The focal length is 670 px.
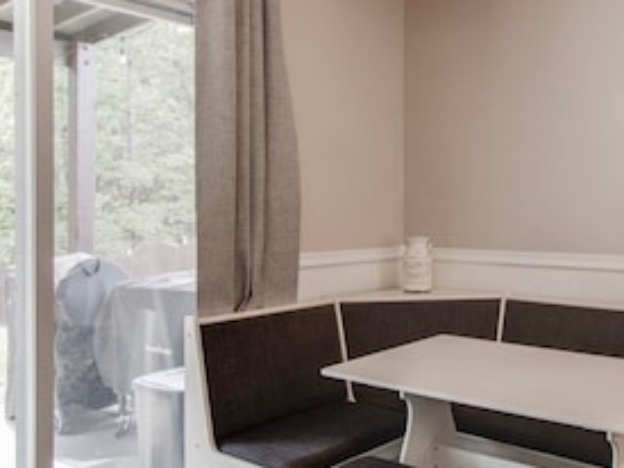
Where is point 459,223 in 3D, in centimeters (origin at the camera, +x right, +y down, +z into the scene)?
(74, -5, 326)

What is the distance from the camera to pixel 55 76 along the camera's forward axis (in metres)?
2.36

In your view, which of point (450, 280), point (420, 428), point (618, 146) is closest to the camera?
point (420, 428)

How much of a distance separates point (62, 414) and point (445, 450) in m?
1.27

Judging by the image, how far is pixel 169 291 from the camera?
8.91ft

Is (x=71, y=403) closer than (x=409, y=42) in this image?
Yes

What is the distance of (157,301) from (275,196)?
1.93ft

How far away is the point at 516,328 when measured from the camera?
2810mm

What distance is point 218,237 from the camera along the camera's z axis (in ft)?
8.55

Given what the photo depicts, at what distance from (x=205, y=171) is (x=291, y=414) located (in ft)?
3.17

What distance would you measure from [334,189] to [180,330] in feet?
3.05

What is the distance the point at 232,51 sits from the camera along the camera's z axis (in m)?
2.56

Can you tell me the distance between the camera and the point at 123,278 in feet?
8.51

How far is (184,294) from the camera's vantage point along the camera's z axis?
8.99ft

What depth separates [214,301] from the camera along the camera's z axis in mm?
2620

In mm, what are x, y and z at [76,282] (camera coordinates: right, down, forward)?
(-761, 158, 2454)

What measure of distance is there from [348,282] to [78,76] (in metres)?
1.46

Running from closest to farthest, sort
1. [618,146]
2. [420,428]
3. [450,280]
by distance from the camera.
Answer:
[420,428]
[618,146]
[450,280]

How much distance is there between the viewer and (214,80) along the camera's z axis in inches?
101

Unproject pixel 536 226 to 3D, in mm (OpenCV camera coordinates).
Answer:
(1031, -35, 2953)

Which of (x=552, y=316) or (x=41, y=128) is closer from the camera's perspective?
(x=41, y=128)

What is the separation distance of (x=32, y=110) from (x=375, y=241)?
65.2 inches
